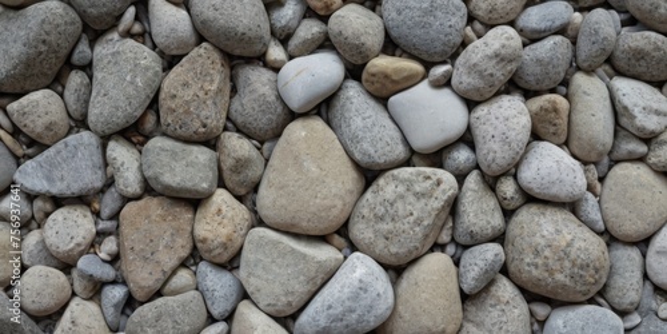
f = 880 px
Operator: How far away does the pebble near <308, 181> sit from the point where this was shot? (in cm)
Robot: 46.8 cm.
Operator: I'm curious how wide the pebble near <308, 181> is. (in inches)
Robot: 2.1 in.
